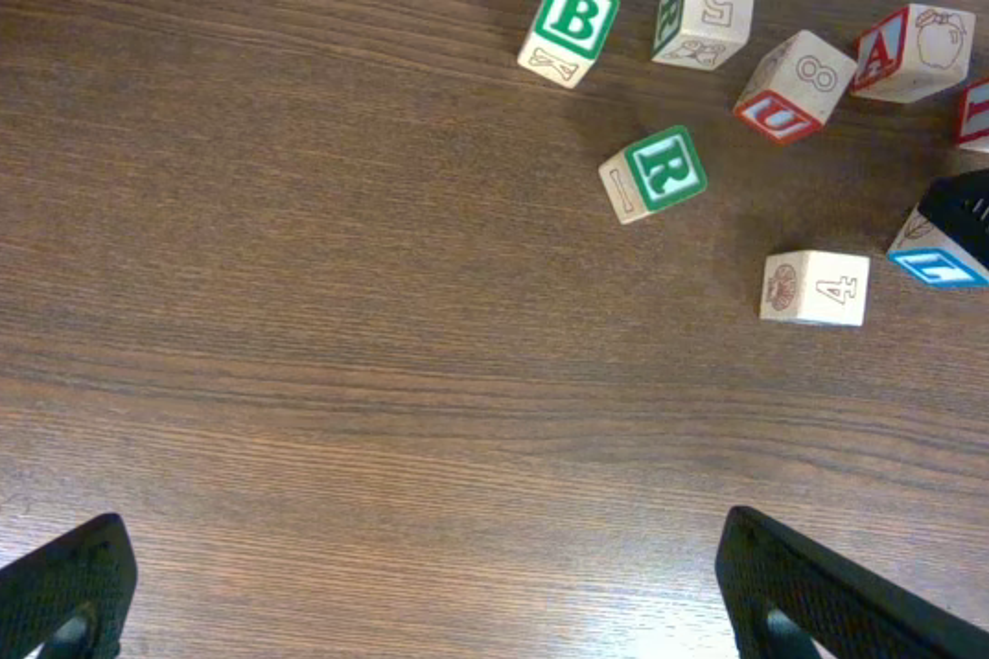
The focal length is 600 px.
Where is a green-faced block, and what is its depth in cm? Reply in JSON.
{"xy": [660, 157], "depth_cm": 25.2}
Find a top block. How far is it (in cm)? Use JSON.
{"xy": [914, 48], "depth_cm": 25.8}
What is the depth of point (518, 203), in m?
0.28
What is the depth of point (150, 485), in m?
0.27
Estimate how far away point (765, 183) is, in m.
0.29
